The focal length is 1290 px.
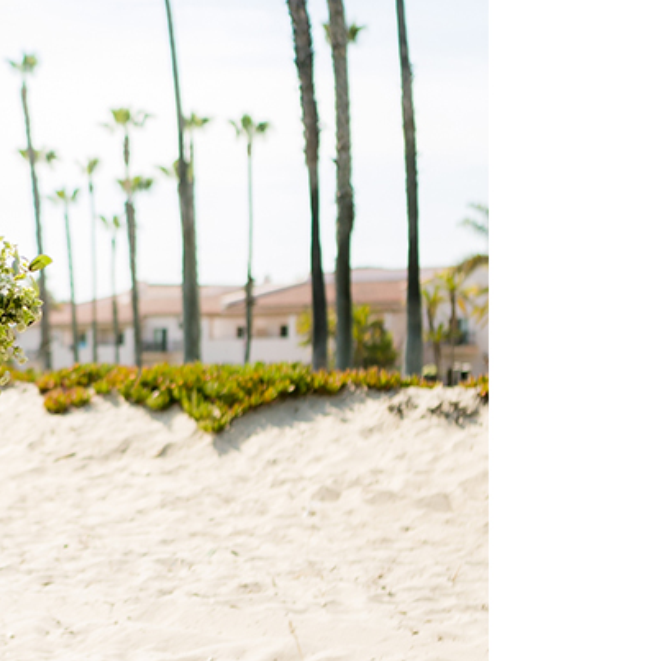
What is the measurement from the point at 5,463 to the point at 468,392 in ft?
13.2

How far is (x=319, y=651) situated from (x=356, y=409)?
509cm

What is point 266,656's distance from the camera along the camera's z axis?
5.81 metres

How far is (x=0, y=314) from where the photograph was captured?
2807mm

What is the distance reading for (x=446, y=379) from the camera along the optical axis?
14.4 meters

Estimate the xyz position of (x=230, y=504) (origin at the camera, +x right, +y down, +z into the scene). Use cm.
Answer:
(-75, 129, 967)

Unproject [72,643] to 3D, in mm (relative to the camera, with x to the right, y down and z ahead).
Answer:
(-1245, 1505, 6238)

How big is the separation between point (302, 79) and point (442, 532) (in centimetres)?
930

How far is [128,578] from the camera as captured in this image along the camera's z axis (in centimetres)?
778

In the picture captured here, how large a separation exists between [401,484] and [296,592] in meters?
2.30

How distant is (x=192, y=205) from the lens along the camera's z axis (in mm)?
20625

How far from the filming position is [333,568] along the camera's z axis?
792 centimetres

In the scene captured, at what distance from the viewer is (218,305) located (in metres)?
50.3

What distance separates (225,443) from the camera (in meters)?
10.8

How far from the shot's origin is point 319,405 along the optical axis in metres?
11.1

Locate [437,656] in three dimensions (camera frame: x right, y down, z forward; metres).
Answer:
(0.46, 1.42, 5.83)

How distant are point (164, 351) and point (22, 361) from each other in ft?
155
